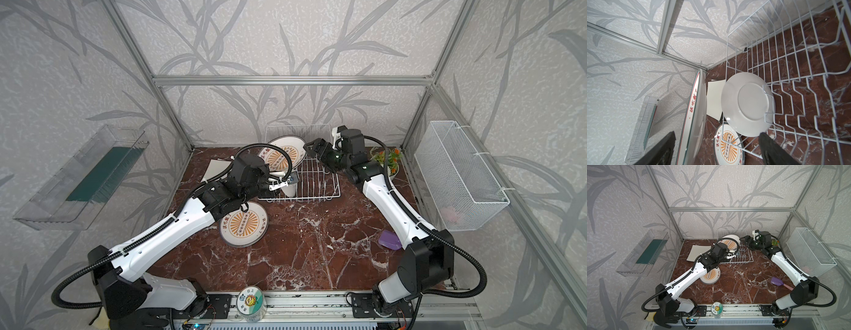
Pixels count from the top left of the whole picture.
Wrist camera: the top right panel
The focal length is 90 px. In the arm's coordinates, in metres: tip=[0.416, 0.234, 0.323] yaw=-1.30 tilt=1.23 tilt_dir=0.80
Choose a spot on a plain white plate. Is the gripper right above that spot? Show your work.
Plain white plate: pixel (747, 104)
Where the gripper would land: (803, 134)
Error right in the picture ≈ -0.084 m
Error up in the picture ≈ 0.079 m
Picture right, in the arm's axes = (cos(yaw), sin(yaw)) = (cos(-1.30), sin(-1.30)) = (0.267, -0.964)
Picture up, in the arm's axes = (-sin(yaw), cos(yaw)) = (0.964, 0.267)
Move = error right * picture right + error up * picture up = -0.084 * (0.267, -0.964) + 0.079 * (0.964, 0.267) = (0.054, 0.102) m
New position = tip + move = (0.416, 0.234) + (0.054, 0.102) = (0.470, 0.336) m
Length of the move = sqrt(0.054^2 + 0.102^2) = 0.115 m
Lined up (within 0.02 m)? 0.115 >= 0.02, so no
